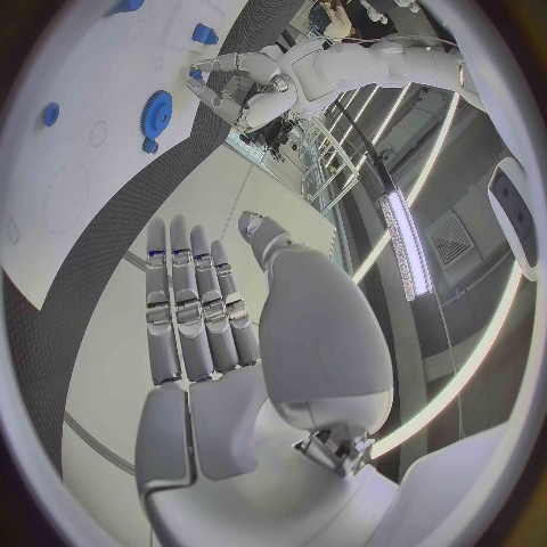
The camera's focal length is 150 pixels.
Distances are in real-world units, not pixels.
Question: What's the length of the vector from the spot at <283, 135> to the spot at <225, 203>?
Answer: ~1.15m

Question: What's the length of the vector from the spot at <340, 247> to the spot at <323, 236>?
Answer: ~1.22m

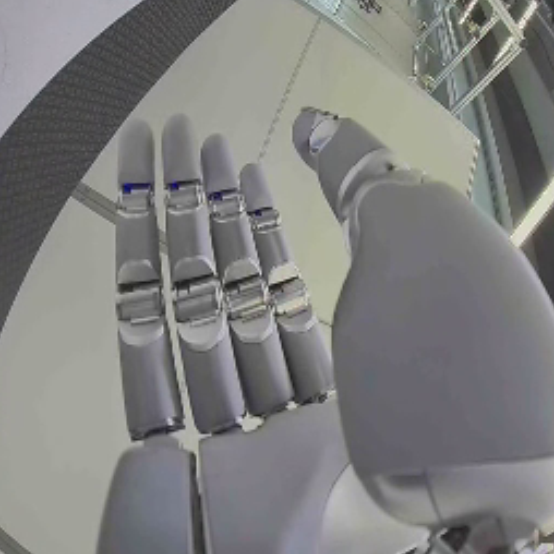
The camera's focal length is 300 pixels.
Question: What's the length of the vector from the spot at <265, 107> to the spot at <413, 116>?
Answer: ~0.61m

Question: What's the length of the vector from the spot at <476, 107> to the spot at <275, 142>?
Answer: ~2.10m

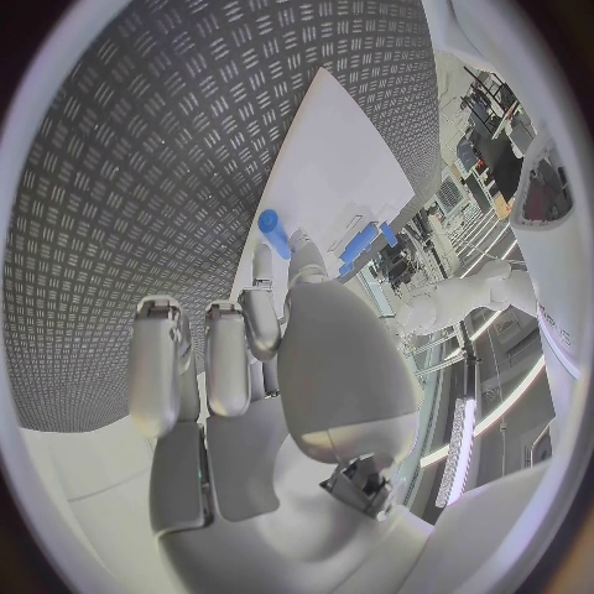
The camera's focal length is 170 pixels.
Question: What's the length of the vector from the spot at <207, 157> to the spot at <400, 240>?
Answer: ~1.97m

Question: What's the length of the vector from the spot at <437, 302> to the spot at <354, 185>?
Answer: ~0.42m

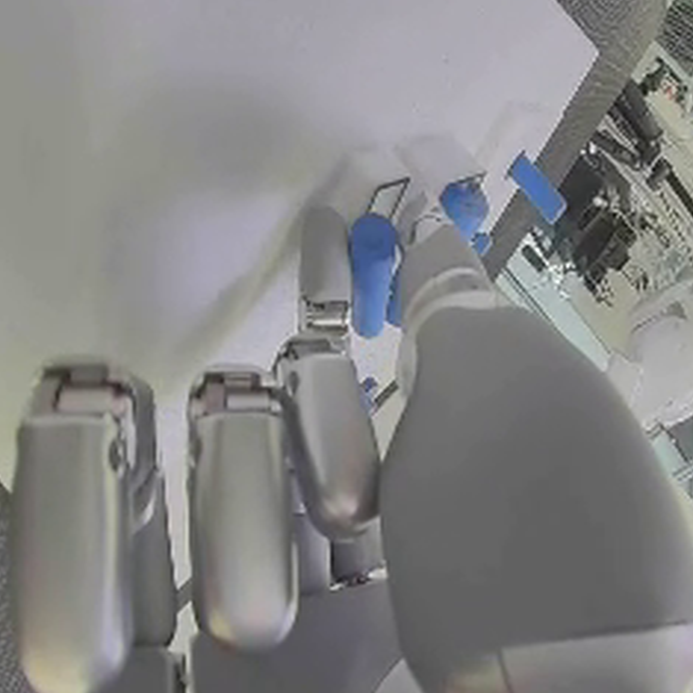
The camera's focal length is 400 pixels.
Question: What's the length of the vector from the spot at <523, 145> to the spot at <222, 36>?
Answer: ~0.23m

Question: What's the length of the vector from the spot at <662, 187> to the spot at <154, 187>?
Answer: ~0.94m

